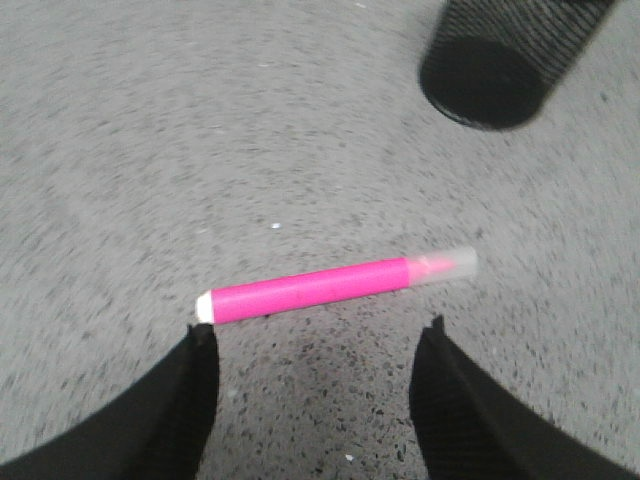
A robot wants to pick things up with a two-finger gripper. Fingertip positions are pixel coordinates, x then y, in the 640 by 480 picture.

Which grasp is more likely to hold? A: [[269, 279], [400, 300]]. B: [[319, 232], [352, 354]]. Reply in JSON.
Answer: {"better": "B", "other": "too_narrow"}

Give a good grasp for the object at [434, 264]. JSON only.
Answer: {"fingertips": [[334, 254], [353, 325]]}

